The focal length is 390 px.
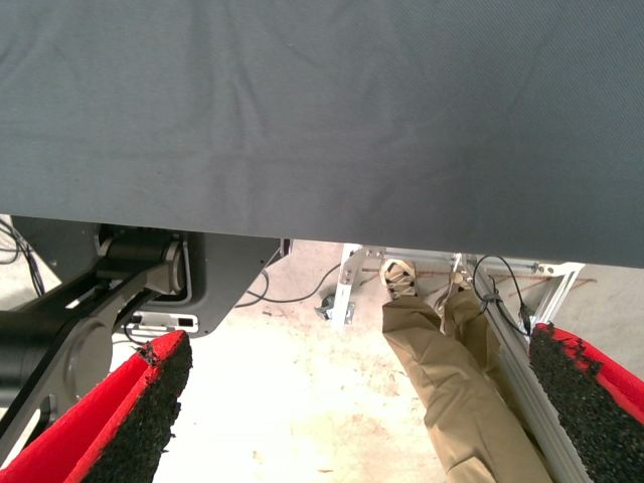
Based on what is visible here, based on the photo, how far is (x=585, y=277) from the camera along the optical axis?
1436 millimetres

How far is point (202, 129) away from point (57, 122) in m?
0.081

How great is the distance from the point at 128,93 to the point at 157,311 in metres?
0.932

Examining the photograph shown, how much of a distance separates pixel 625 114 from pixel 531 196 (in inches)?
2.61

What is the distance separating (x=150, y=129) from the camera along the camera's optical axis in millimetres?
220

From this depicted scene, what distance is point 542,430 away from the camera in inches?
30.16

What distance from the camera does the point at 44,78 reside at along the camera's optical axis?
20.4 centimetres

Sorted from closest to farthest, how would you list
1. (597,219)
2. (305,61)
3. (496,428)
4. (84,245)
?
1. (305,61)
2. (597,219)
3. (496,428)
4. (84,245)

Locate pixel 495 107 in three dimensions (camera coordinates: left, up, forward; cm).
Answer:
(-9.5, 7.3, 21.8)

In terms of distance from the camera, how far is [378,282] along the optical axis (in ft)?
4.654

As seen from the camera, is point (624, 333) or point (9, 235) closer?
point (9, 235)

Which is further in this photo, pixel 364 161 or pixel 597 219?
pixel 597 219

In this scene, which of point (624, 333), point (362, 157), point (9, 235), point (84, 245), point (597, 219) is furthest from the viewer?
point (624, 333)

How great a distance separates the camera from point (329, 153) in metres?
0.231

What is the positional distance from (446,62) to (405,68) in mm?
22

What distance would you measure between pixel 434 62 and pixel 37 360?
0.564m

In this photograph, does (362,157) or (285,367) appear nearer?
(362,157)

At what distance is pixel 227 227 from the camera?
0.836 ft

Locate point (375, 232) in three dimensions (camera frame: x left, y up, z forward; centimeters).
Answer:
(-3.2, 0.2, 25.9)

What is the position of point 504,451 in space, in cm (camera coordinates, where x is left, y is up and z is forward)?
(-33.0, -40.2, 71.5)

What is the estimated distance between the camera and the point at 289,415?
5.832 ft

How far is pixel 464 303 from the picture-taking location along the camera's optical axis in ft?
4.286

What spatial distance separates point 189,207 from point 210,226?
18 mm
